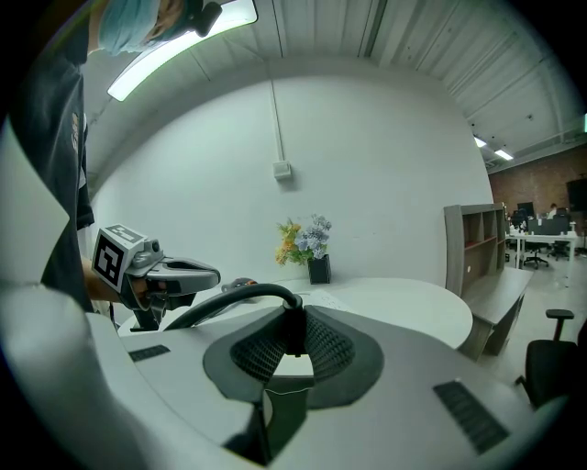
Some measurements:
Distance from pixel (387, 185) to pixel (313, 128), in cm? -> approximately 56 cm
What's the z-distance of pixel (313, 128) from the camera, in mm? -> approximately 713 mm
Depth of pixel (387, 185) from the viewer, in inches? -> approximately 28 in
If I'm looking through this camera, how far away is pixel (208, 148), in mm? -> approximately 754 mm
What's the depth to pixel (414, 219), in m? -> approximately 0.69 m
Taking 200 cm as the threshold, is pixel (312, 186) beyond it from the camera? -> no
